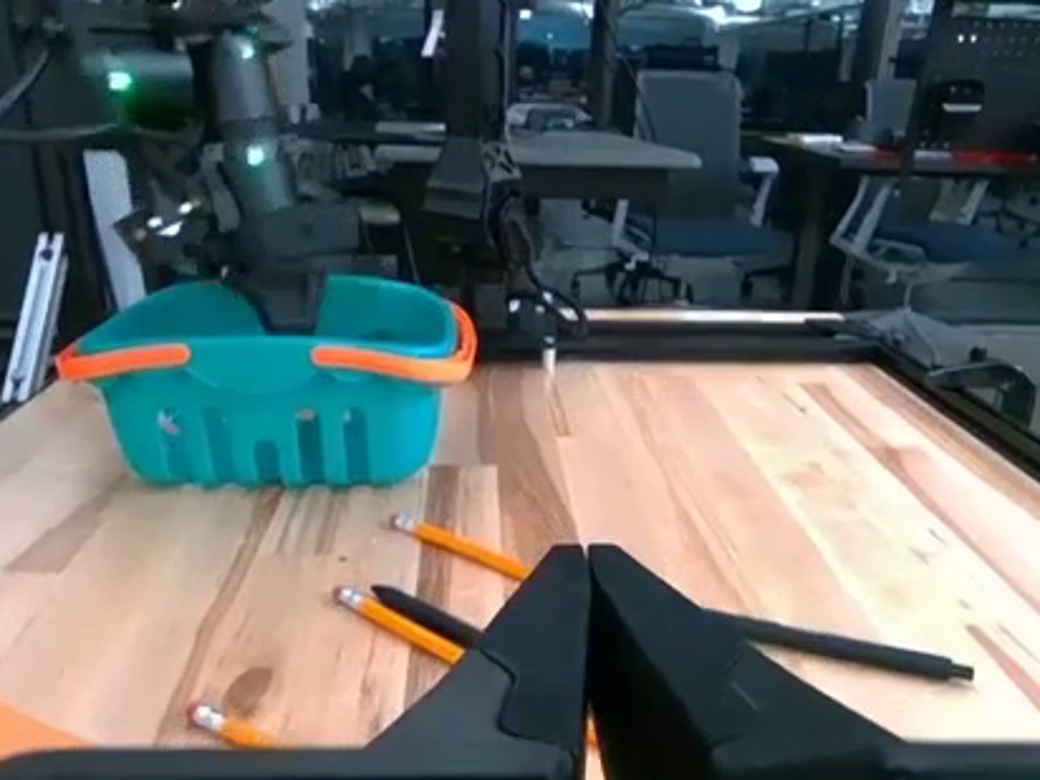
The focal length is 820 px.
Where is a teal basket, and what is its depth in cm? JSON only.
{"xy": [243, 407], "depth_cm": 46.1}
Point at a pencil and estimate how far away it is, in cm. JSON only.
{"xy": [430, 533], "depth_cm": 46.0}
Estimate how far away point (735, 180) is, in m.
3.269
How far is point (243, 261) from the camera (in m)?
0.474
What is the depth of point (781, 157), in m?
2.818
